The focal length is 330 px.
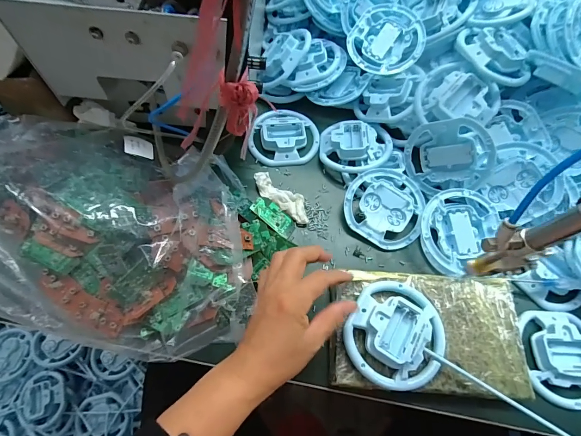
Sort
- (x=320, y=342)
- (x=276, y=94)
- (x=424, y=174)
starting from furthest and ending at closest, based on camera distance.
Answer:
(x=276, y=94) → (x=424, y=174) → (x=320, y=342)

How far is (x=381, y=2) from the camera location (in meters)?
0.49

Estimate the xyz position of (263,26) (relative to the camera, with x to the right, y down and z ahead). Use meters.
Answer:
(-0.046, -0.323, 0.558)

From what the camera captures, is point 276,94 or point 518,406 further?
point 276,94

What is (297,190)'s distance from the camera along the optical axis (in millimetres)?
452

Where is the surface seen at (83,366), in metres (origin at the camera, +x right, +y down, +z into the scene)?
(-0.440, 0.315, 0.701)

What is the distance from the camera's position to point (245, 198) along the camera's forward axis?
41.4 cm

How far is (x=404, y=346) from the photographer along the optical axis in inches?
12.66

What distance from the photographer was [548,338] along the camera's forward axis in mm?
367

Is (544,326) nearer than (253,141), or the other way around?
(544,326)

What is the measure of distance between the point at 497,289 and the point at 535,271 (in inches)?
2.33

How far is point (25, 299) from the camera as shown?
311 millimetres

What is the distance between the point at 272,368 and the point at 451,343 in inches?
7.89

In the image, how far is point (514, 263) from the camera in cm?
24.4

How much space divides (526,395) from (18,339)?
2.902ft

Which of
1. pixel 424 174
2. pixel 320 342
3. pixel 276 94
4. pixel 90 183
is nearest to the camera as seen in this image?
pixel 320 342

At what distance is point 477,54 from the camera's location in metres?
0.41

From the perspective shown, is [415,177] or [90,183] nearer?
[90,183]

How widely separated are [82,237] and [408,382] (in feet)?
1.24

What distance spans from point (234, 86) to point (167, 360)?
0.28 metres

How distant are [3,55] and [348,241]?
0.43 metres

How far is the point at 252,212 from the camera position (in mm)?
406

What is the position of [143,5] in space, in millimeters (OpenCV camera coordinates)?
(-135, -194, 303)
